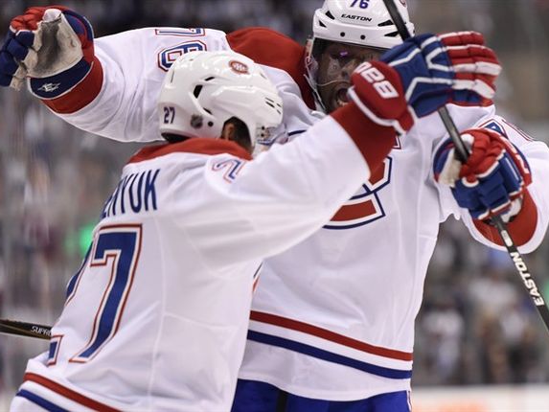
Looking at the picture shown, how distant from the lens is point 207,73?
15.1ft

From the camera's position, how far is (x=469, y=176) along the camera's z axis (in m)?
4.88

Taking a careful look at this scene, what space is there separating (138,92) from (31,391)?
1583mm

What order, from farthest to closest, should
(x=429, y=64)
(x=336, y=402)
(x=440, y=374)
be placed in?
(x=440, y=374)
(x=336, y=402)
(x=429, y=64)

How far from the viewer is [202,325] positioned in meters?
4.29

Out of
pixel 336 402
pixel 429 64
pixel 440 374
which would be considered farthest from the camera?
pixel 440 374

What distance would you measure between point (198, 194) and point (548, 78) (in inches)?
564

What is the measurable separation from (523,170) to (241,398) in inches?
33.9

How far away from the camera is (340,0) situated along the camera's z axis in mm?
5706

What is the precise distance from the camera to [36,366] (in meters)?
4.53

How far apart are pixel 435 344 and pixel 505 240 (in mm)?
9380

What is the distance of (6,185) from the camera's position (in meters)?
7.61

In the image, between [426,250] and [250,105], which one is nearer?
[250,105]

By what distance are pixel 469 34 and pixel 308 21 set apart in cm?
1222

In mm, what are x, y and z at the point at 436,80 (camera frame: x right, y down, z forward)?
(291, -226, 4135)

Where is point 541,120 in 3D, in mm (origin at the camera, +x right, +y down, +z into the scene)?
(2083, -668, 17942)

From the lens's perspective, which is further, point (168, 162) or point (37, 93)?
point (37, 93)

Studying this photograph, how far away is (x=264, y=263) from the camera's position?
17.9 ft

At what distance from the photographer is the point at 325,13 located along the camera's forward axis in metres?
5.72

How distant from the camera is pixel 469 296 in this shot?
1492 cm

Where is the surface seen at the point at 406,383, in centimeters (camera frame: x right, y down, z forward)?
(32, 43, 560)

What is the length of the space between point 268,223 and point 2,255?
362 cm

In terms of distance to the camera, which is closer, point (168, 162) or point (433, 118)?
point (168, 162)
